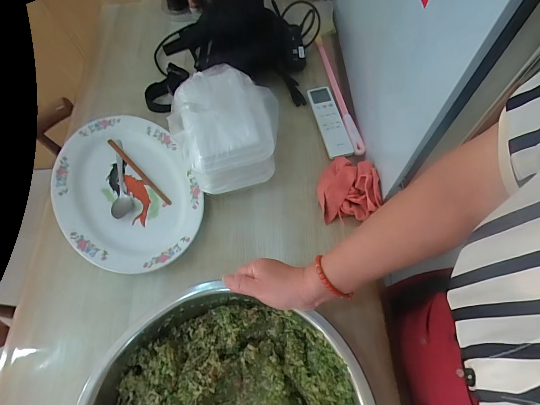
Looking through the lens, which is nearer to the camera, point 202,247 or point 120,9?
point 202,247

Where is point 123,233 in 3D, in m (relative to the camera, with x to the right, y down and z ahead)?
(-0.261, 0.056, 0.563)

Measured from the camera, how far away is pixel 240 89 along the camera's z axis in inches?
21.04

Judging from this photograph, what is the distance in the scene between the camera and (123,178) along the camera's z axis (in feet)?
2.039

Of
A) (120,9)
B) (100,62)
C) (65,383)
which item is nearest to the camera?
(65,383)

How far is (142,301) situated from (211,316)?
0.151m

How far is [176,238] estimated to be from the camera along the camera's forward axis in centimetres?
53.9

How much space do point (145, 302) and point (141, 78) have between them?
0.659 meters

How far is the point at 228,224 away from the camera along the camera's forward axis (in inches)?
22.83

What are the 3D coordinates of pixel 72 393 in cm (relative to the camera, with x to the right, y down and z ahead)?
(-31.0, 29.9, 49.4)

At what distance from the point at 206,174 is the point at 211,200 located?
0.084 m

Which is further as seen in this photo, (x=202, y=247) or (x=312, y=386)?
(x=202, y=247)

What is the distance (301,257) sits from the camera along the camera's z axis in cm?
59.6

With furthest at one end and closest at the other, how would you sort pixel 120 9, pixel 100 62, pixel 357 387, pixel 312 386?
pixel 100 62, pixel 120 9, pixel 312 386, pixel 357 387

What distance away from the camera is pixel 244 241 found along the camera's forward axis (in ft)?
1.913

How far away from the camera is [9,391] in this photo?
0.478m

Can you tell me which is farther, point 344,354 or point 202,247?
point 202,247

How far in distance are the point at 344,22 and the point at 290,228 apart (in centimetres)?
65.8

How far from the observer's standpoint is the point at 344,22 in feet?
2.934

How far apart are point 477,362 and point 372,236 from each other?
150mm

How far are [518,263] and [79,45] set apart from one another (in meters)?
1.168

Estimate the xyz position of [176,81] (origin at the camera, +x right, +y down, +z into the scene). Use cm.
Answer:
(-19.5, -25.5, 66.2)

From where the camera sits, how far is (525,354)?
0.196 metres
